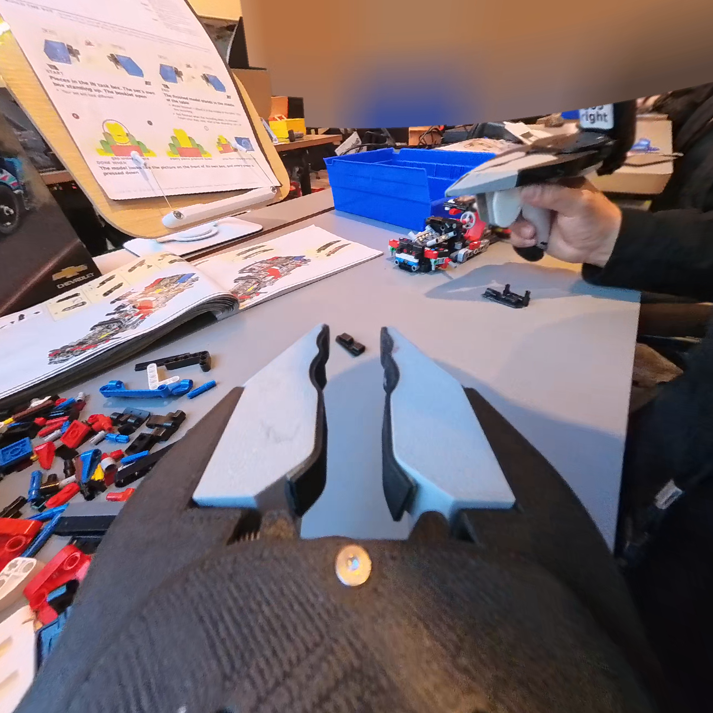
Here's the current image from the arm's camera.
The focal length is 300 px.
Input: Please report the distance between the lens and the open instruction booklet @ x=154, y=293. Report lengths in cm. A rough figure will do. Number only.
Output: 36
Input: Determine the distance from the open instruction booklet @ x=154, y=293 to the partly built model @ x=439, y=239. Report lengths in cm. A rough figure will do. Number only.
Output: 37
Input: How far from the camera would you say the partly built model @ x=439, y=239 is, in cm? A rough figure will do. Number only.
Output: 41
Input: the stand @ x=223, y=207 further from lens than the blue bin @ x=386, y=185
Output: no
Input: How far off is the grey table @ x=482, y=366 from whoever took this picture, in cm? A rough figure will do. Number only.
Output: 26
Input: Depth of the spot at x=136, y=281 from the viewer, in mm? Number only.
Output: 383
